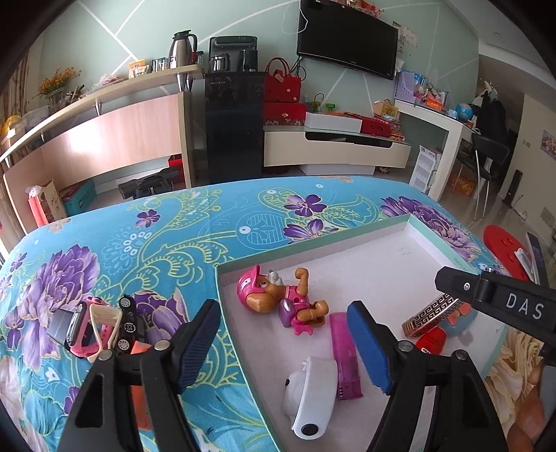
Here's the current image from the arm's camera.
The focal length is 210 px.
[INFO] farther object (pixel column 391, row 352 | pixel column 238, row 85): pixel column 238, row 85
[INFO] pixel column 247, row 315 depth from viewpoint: 19 cm
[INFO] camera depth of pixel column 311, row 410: 9 cm
